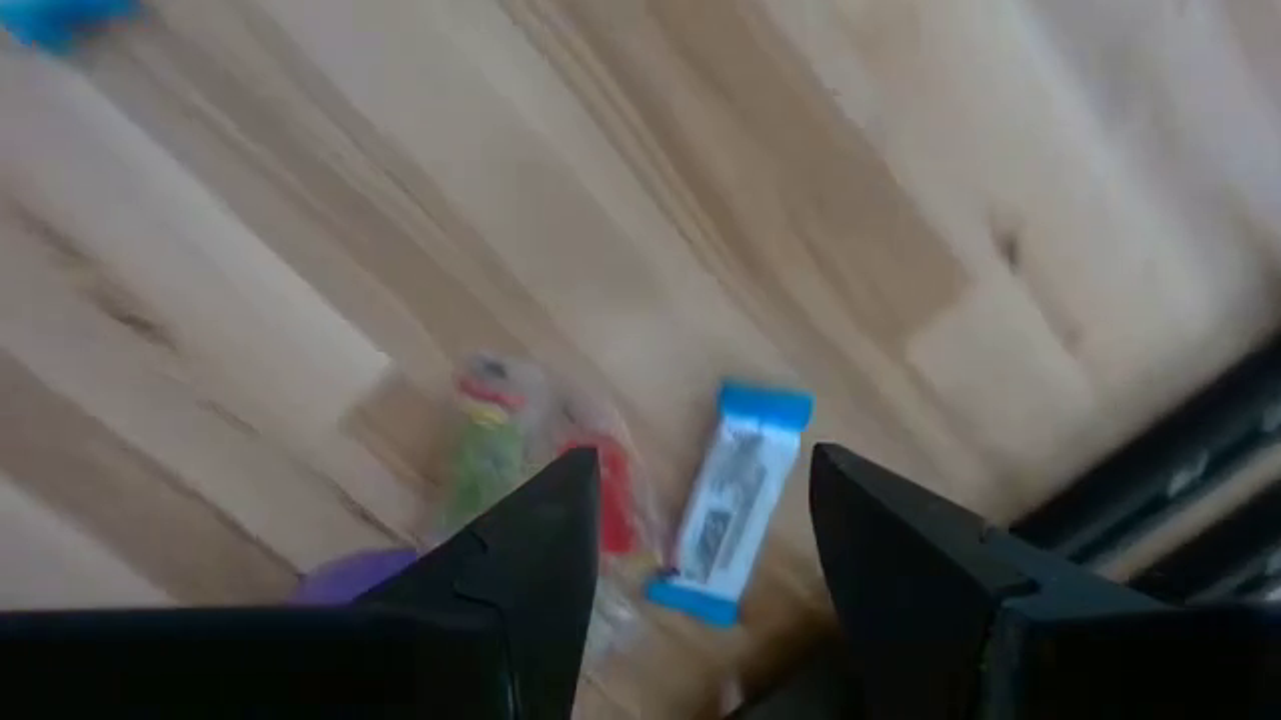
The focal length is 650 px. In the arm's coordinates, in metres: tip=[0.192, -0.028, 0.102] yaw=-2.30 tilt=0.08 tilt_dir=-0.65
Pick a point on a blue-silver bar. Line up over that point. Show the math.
Blue-silver bar: pixel (731, 499)
Spot straight below the gripper: (684, 323)
Offset right in the image ≈ 0.017 m
Offset up in the image ≈ -0.061 m
Image right, in the arm's axes = (cos(yaw), sin(yaw)) = (cos(-2.30), sin(-2.30)) = (-0.666, -0.746)
Image up, in the arm's axes = (-sin(yaw), cos(yaw)) = (0.746, -0.666)
Move = offset right * image right + offset up * image up = 0.017 * (-0.666, -0.746) + (-0.061) * (0.746, -0.666) = (-0.057, 0.028) m
Target = tip + move = (0.192, -0.028) + (-0.057, 0.028) = (0.135, 0.000) m
Distance to move = sqrt((-0.057)^2 + 0.028^2) = 0.064 m
Already lined up (within 0.02 m)? 0.064 >= 0.02, so no
